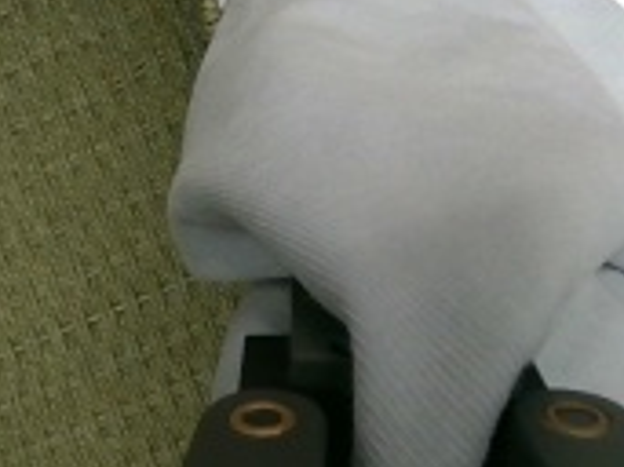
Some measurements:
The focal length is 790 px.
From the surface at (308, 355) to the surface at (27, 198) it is 32.9 cm.
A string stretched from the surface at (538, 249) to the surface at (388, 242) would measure 1.6 cm.
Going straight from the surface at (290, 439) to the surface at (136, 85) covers 33.8 cm.
